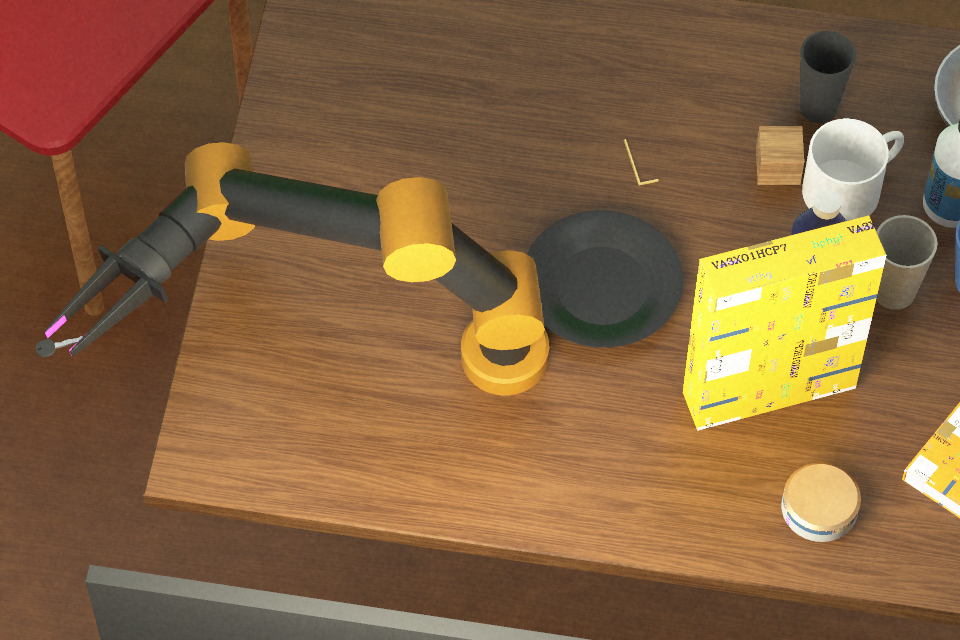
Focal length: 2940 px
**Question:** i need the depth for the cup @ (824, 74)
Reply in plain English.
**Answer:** The distance from the camera to the cup @ (824, 74) is 3.43 metres.

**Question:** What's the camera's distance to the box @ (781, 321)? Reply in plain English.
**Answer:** The box @ (781, 321) has a depth from the camera of 3.15 metres.

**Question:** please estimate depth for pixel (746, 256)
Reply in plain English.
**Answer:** Pixel (746, 256) is at a depth of 3.09 metres.

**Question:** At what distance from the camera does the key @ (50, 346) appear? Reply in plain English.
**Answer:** The z-distance from the camera to the key @ (50, 346) is 3.23 metres.

